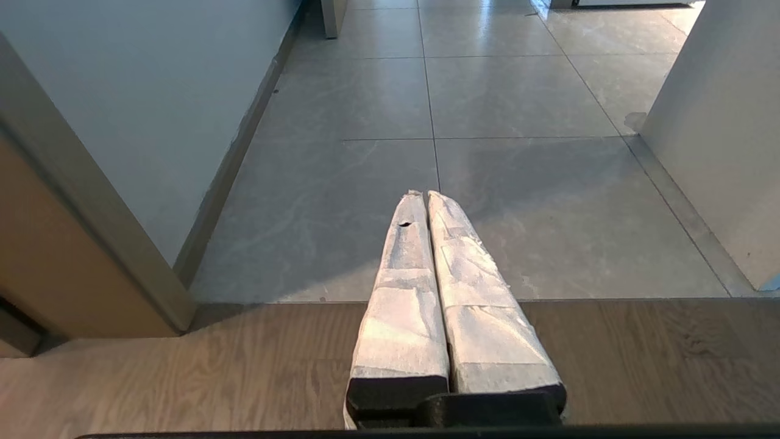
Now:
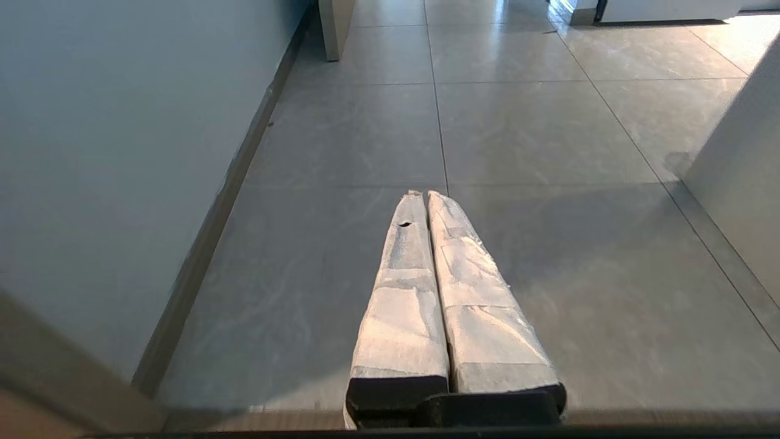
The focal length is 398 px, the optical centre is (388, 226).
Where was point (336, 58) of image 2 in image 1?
[334, 36]
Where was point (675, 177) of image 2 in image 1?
[633, 131]
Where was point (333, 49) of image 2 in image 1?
[332, 28]
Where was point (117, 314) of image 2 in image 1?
[158, 218]
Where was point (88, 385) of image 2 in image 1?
[144, 257]
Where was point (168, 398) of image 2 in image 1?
[197, 295]
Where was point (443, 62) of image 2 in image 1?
[433, 40]
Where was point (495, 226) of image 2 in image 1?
[474, 169]
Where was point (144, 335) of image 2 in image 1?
[177, 243]
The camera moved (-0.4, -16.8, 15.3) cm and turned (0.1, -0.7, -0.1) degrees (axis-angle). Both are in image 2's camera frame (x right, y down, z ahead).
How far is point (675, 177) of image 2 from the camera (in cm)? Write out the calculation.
In image 1: (633, 131)
Lens distortion: small
Without the rotation = (633, 131) rotated by (-0.1, 0.7, 0.1) degrees = (640, 131)
Disparity in y = 131 − 177 = -46 px
Pixels from centre = 131 − 226 = -95 px
Depth = (focal length × move down − pixels from centre × move ahead) / disparity = (398 × (-16.8) − (-95) × 15.3) / (-46) = (-6686.4 − (-1453.5)) / (-46) = -5232.9 / (-46) = 113.8 cm
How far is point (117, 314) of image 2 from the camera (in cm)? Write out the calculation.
In image 1: (158, 218)
Lens distortion: small
Without the rotation = (158, 218) rotated by (-0.1, 0.7, 0.1) degrees = (164, 218)
Disparity in y = 218 − 314 = -96 px
Pixels from centre = 218 − 226 = -8 px
Depth = (focal length × move down − pixels from centre × move ahead) / disparity = (398 × (-16.8) − (-8) × 15.3) / (-96) = (-6686.4 − (-122.4)) / (-96) = -6564 / (-96) = 68.4 cm
